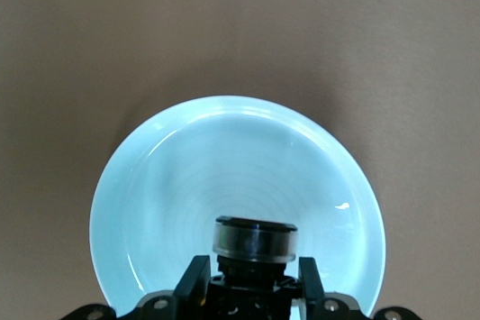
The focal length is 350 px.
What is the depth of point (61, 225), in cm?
24.4
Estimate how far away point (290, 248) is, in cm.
14.2
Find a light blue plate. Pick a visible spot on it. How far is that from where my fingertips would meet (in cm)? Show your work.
Where the fingertips would meet: pixel (256, 278), depth ≈ 16.4 cm
Light blue plate: pixel (212, 158), depth ≈ 21.9 cm
Forward = object depth - fingertip depth = 21.9 - 16.4 = 5.5 cm
Right of the fingertips ≈ -3.2 cm
Down from the fingertips ≈ -5.5 cm
Straight-line distance = √(forward² + right² + down²) = √(5.5² + (-3.2)² + (-5.5)²) = 8.4 cm
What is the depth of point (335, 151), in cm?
20.1
